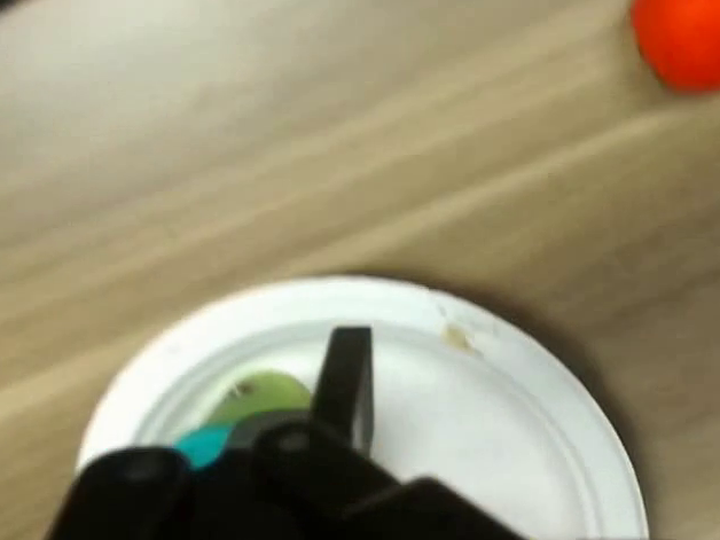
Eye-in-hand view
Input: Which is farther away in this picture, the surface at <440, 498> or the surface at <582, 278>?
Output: The surface at <582, 278> is further away.
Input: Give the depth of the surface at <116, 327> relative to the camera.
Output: Its depth is about 33.5 cm.
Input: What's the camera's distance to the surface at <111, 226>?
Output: About 32.2 cm.
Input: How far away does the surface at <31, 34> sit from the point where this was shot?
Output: Roughly 30.4 cm from the viewpoint.
